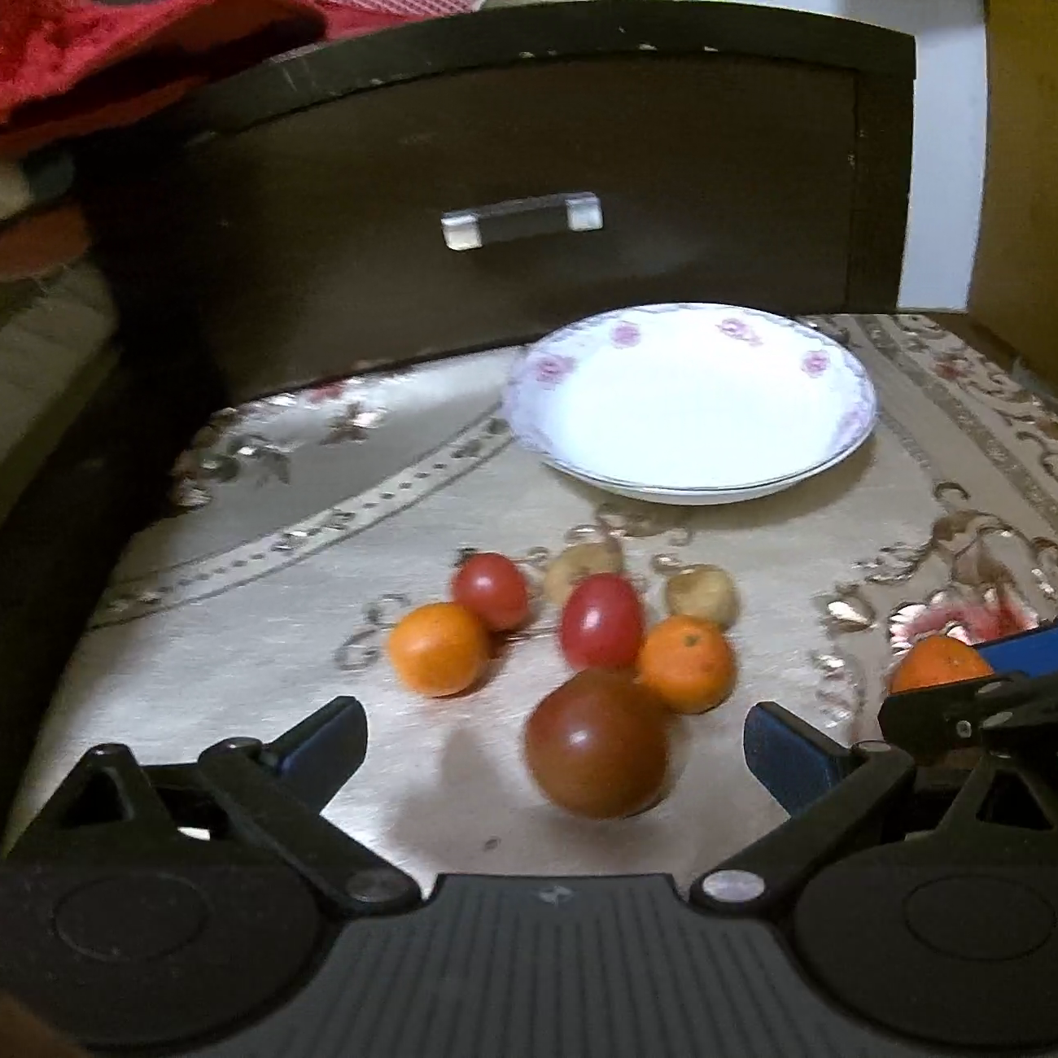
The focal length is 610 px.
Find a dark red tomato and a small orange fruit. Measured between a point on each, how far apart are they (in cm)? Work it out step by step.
Dark red tomato: pixel (600, 633), depth ≈ 19.3 cm
Small orange fruit: pixel (686, 655), depth ≈ 18.4 cm
Offset in the image plane ≈ 2.7 cm
Depth offset = 19.3 − 18.4 = 0.9 cm
Total distance = √(offset in the image plane² + depth offset²) = √(2.7² + 0.9²) = 2.8 cm
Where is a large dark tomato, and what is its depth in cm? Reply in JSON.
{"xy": [596, 740], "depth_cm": 15.3}
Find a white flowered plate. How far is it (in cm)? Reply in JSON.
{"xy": [650, 402], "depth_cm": 31.3}
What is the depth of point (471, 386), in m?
0.358
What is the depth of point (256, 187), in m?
0.281
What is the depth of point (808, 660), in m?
0.199
